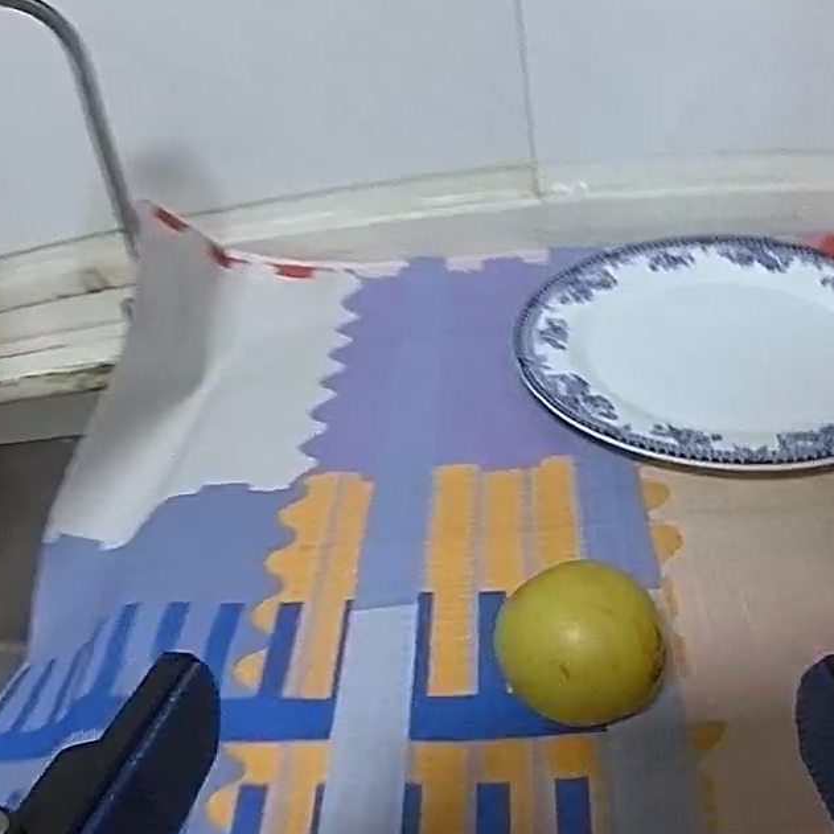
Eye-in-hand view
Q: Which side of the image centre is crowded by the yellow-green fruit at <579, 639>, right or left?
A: right
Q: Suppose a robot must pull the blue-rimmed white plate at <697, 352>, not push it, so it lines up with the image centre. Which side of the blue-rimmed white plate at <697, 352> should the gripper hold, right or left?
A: left
